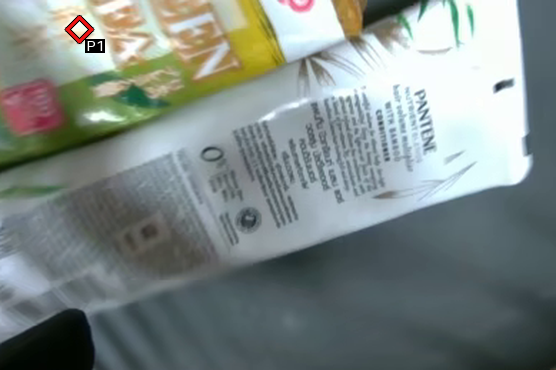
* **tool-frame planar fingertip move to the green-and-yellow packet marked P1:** left: 6 centimeters, up: 5 centimeters
